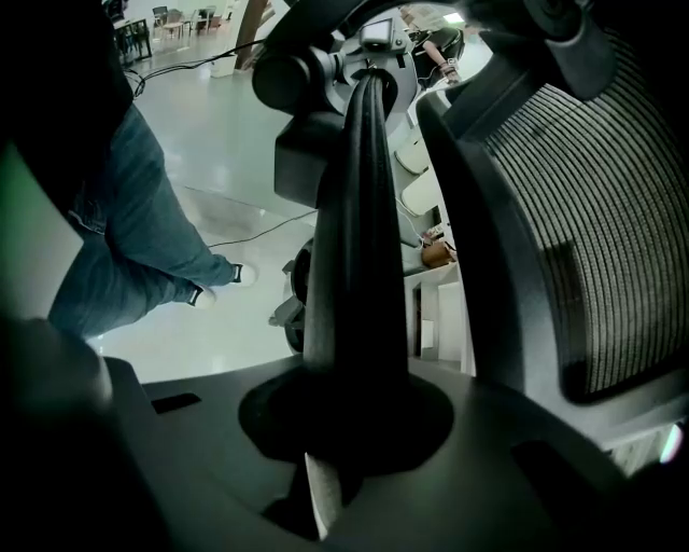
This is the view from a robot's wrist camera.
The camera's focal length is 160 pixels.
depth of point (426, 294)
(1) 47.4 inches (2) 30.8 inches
1
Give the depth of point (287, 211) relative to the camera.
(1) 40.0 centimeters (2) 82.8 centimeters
2
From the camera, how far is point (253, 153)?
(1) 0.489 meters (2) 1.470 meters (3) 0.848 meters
3
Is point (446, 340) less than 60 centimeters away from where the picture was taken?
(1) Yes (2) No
2
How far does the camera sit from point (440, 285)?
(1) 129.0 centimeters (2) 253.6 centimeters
1
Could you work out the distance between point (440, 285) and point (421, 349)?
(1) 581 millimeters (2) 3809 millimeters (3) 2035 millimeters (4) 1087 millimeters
1
